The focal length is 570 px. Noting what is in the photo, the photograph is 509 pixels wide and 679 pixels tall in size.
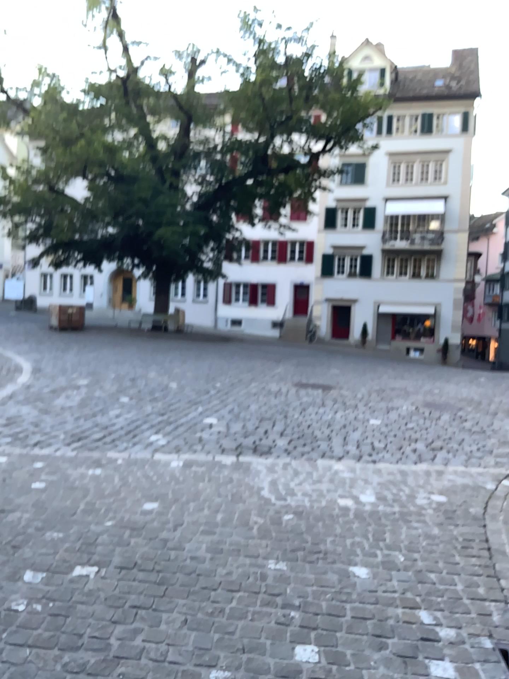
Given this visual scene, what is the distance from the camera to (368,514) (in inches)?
148

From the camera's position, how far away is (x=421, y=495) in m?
4.15

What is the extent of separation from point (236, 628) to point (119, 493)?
1692 mm

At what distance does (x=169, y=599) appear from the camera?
2541 millimetres

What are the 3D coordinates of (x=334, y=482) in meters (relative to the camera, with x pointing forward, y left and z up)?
(4.38, -0.62, -1.15)

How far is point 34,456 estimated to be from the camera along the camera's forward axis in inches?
170

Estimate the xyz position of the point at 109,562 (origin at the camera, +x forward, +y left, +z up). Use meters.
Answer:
(2.85, 0.72, -1.15)

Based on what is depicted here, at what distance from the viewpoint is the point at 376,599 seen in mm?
2689

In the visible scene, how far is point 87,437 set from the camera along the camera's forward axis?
4.89 m

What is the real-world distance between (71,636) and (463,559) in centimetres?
211

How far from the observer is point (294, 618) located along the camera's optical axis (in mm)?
2477

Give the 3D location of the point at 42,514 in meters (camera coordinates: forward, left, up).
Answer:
(3.37, 1.25, -1.08)

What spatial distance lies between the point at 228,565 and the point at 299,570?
368 millimetres

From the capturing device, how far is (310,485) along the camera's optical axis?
14.1 ft

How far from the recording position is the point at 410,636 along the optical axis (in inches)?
95.0
